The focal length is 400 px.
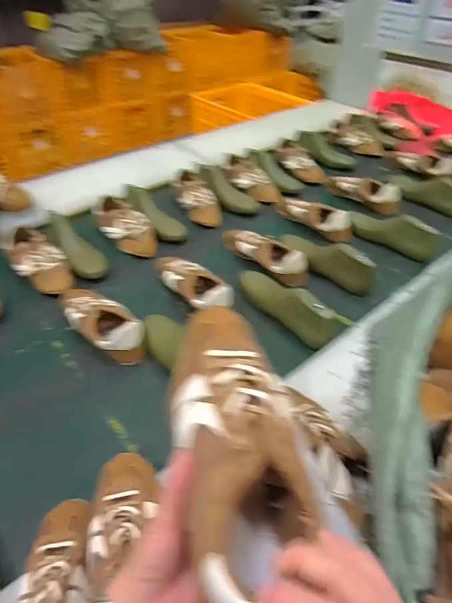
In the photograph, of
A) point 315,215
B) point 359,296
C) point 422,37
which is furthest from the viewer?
point 422,37

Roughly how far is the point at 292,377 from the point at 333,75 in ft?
6.161

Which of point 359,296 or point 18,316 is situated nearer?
point 18,316

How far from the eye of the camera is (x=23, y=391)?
2.363 feet

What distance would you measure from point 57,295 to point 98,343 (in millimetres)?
233

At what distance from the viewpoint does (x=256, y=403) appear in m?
0.306

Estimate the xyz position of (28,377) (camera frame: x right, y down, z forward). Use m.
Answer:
(-0.370, 0.142, 0.744)

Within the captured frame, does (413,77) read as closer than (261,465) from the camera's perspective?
No

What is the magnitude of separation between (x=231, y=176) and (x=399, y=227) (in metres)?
0.558

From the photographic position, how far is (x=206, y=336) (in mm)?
365

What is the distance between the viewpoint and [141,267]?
0.999 metres

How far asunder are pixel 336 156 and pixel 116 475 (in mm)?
1408

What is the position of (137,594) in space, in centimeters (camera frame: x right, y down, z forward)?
(-6.0, 19.9, 27.0)

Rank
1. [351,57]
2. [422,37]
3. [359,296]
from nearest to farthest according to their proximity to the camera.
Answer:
[359,296]
[422,37]
[351,57]

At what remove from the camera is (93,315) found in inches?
31.67

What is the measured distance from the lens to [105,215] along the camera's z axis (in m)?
1.144

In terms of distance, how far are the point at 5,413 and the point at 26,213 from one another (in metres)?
0.622

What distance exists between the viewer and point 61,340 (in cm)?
83.4

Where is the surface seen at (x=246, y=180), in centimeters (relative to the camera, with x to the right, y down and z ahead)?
(6.7, -40.1, 131.8)

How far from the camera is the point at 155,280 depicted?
0.962 meters

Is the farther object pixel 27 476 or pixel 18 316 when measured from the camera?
pixel 18 316

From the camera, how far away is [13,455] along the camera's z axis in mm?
643

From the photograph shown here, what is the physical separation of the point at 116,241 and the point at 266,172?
59.6 centimetres
